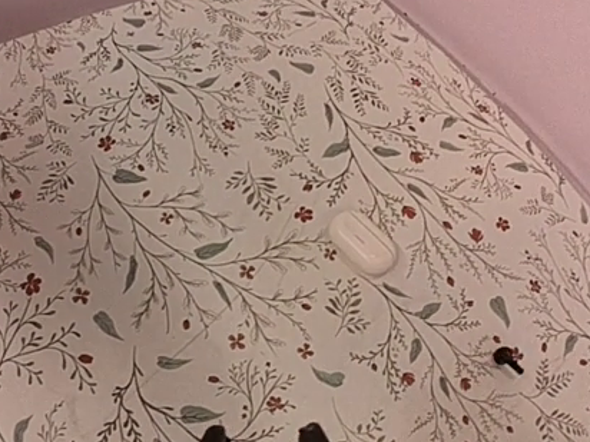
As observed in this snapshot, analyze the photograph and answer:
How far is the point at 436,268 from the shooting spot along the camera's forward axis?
43.9 centimetres

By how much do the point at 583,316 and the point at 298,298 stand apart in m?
0.30

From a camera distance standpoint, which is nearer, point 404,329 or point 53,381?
point 53,381

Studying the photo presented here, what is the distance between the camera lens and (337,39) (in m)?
0.60

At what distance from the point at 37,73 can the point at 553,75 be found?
617 millimetres

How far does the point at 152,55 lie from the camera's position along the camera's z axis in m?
0.53

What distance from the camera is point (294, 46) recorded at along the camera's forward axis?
1.899 feet

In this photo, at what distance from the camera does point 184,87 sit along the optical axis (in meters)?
0.51

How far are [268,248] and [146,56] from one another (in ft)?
0.93

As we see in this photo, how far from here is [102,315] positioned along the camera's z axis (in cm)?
36.3

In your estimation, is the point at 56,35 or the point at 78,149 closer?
the point at 78,149

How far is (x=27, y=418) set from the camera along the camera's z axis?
30.7 centimetres

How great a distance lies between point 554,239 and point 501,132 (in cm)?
15.2

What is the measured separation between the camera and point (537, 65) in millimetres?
538

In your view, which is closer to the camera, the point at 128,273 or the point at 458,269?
the point at 128,273

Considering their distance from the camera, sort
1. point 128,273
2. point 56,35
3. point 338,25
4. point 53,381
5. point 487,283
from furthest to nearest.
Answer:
1. point 338,25
2. point 56,35
3. point 487,283
4. point 128,273
5. point 53,381

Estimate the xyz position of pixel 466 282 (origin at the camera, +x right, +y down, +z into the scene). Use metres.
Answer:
(0.160, 0.058, 0.436)

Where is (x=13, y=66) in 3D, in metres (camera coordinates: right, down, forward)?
(-0.332, -0.181, 0.491)

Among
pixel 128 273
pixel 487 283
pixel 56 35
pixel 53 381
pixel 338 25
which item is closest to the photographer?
pixel 53 381

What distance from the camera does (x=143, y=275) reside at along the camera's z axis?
0.39 meters

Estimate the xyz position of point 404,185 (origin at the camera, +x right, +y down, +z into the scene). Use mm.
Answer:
(111, -35, 486)

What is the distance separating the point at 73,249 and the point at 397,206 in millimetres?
303

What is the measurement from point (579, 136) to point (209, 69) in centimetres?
45.4
